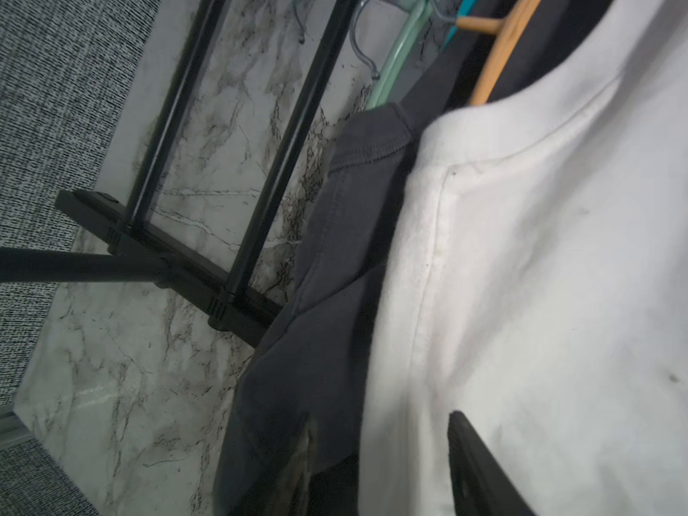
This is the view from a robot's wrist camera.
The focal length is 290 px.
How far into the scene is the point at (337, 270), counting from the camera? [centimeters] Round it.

14 centimeters

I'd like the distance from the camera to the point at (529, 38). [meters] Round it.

0.11 meters

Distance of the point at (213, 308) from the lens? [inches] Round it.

11 inches

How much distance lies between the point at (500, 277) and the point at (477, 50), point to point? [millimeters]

95 millimeters

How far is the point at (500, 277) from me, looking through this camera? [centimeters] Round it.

11 centimeters

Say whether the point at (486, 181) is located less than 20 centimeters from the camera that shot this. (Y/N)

Y

